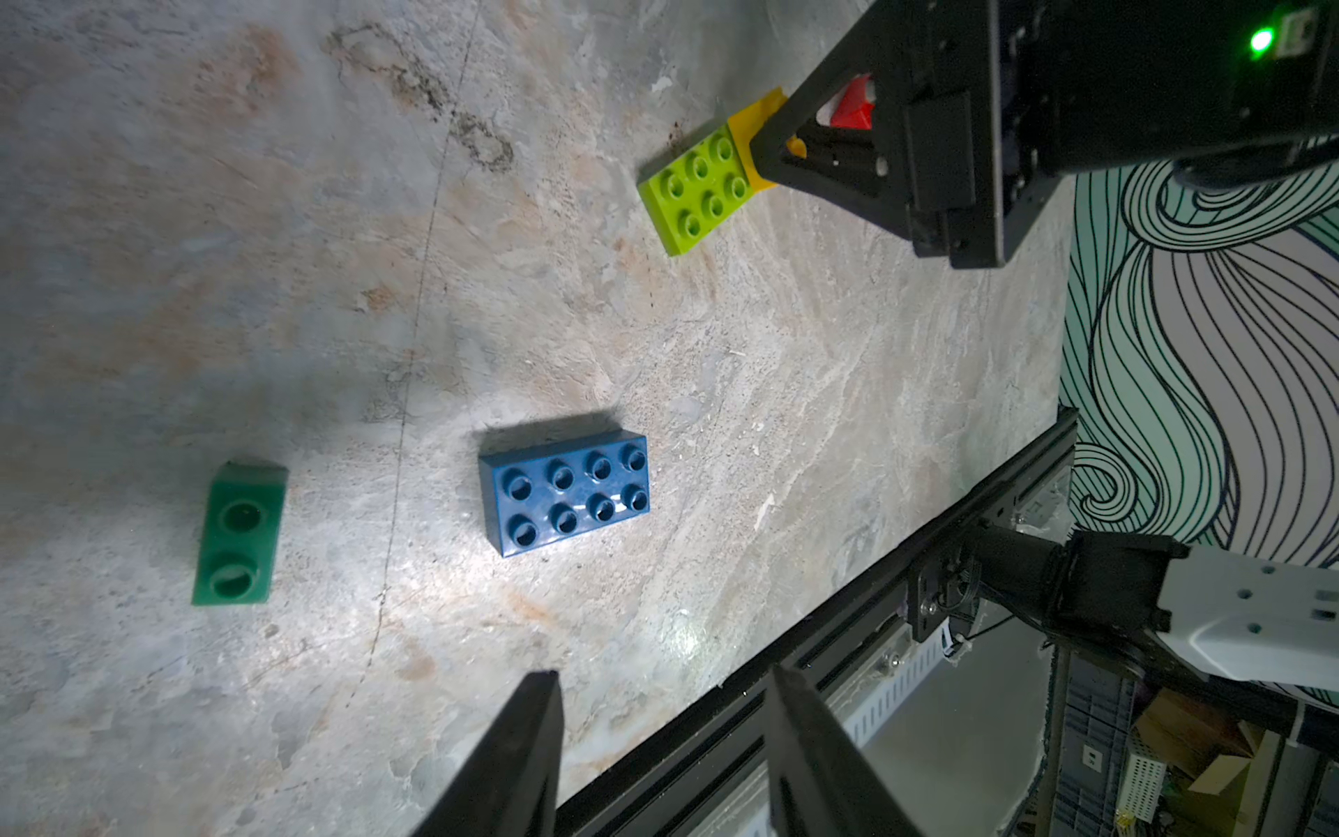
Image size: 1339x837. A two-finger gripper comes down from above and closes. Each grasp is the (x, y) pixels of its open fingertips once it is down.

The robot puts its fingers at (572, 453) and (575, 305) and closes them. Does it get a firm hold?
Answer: No

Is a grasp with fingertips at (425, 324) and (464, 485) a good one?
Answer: No

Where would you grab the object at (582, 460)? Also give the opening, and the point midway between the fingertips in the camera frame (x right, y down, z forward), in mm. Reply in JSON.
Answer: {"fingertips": [[559, 412], [570, 548]], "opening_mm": 53, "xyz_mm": [-39, 21, 188]}

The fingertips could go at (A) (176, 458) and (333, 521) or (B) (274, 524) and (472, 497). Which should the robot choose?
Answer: A

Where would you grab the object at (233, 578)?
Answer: [[152, 525], [328, 526]]

